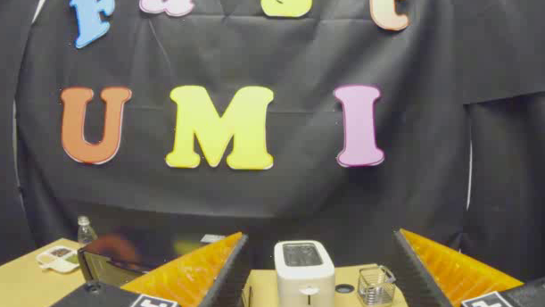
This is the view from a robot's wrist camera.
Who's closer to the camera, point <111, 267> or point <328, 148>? point <111, 267>
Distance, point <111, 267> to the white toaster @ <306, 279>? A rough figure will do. 40 cm
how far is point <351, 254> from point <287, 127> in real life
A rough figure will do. 56 cm
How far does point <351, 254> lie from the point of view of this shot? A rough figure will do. 95 cm
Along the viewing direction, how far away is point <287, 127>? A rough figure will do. 96 cm
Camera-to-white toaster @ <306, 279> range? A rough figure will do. 53 cm
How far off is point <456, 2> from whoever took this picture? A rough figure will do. 88 cm
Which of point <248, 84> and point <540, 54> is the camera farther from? point <248, 84>
